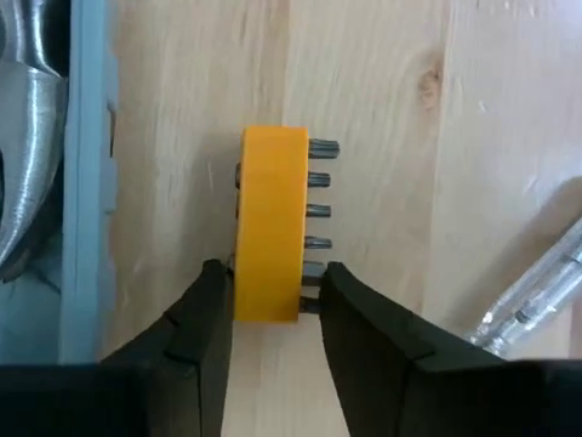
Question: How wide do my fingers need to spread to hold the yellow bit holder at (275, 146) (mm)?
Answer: Approximately 16 millimetres.

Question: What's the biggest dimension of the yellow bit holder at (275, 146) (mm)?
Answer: Approximately 48 millimetres.

